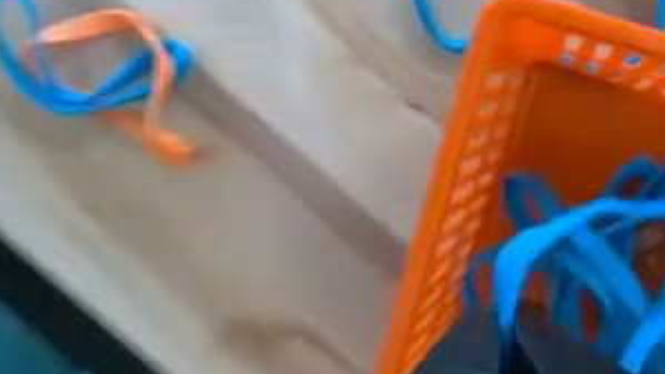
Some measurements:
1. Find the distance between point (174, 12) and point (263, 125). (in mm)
44 millimetres
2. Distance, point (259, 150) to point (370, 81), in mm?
42 millimetres
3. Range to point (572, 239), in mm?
174 millimetres
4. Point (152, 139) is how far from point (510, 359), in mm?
172 millimetres
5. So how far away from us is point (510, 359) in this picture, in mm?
84 millimetres
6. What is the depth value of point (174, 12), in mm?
234 millimetres
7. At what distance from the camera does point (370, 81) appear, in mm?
219 millimetres
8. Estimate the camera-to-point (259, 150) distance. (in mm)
234 millimetres
